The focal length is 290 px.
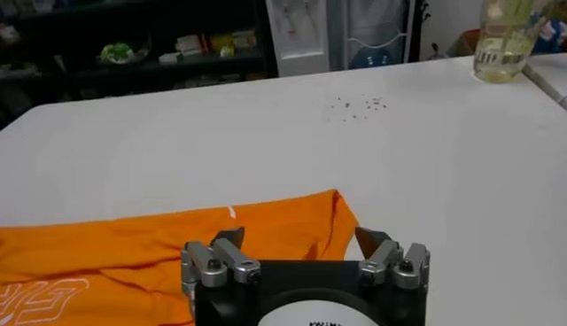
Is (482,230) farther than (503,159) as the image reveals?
No

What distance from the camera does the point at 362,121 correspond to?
51.9cm

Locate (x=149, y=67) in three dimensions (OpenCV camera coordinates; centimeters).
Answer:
(-87.4, -61.3, 183.3)

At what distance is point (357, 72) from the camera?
0.660 metres

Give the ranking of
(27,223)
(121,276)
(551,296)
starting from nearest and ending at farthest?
(551,296) → (121,276) → (27,223)

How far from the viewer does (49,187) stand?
0.523 metres

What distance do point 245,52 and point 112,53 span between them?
851 mm

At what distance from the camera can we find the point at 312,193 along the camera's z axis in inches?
16.24

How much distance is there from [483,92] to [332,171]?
0.335 meters

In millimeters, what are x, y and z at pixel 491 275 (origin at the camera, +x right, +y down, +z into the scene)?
(208, 114, 293)

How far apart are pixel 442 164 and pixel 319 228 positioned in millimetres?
205

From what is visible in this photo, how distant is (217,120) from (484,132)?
47.8 cm

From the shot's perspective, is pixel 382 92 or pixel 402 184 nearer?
pixel 402 184

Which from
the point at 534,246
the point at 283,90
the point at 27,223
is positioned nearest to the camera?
the point at 534,246

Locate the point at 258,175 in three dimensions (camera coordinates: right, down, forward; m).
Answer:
(-0.045, 0.018, 0.457)

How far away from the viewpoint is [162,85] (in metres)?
2.146

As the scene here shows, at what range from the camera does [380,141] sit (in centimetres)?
47.2

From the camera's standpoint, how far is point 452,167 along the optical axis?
407 millimetres

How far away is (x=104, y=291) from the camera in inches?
13.57

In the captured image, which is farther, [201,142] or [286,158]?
[201,142]

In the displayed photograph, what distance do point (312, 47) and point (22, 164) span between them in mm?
1383

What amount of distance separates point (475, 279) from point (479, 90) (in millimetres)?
384

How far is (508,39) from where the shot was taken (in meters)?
0.493
